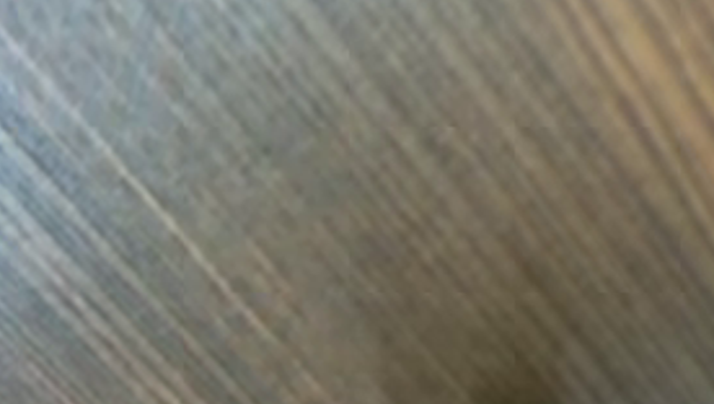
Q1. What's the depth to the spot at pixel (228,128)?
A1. 11.3 centimetres

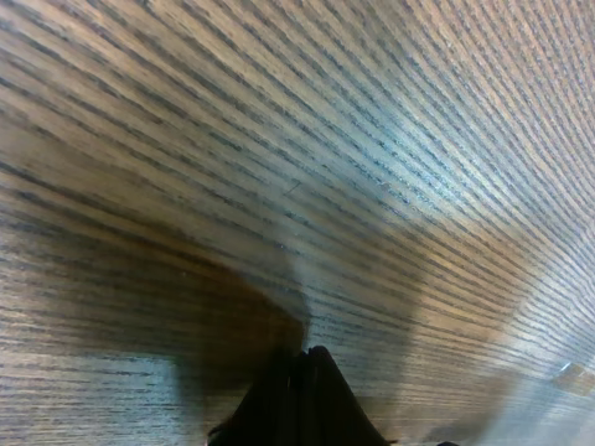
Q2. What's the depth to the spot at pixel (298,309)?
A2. 9.0 centimetres

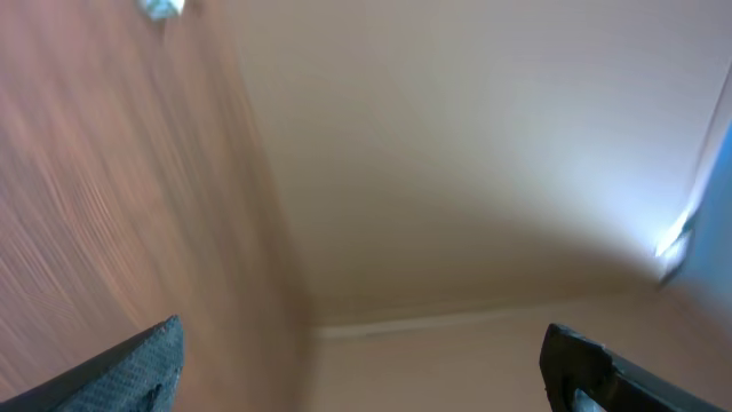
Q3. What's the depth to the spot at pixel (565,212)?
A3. 64.4 centimetres

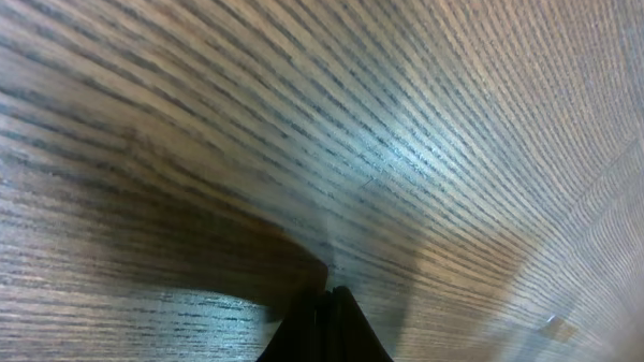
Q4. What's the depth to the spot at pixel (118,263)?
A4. 6.6 centimetres

